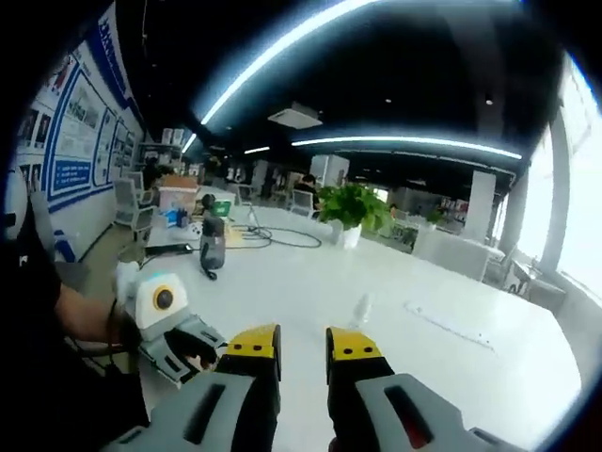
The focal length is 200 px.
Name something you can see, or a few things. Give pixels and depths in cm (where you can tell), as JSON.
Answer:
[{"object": "small clear cover", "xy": [360, 309]}, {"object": "table", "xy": [452, 377]}, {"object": "potted plant", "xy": [353, 207], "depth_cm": 86.9}]

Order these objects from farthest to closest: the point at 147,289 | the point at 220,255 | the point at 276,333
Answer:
the point at 220,255, the point at 147,289, the point at 276,333

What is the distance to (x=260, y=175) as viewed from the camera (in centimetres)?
537.5

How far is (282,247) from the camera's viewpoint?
32.78 inches

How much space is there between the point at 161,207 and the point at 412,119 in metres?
3.684

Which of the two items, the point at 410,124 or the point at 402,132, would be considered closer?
the point at 410,124

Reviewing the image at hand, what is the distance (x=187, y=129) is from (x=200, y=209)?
4.803 metres

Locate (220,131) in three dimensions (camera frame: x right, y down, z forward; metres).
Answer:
(-2.474, -2.814, 4.673)

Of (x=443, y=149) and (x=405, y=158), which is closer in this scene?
(x=443, y=149)

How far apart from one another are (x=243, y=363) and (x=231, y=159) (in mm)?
5960

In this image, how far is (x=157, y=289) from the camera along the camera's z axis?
0.153 meters

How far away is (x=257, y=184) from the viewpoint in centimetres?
540.9

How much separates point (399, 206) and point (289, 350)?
205.00 inches

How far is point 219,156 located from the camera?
201.28 inches

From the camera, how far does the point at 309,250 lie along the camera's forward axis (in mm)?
853

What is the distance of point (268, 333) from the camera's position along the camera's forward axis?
89mm

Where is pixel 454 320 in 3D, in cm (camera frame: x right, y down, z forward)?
(39.9, 24.2, 40.2)

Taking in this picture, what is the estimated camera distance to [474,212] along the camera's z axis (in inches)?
139.82
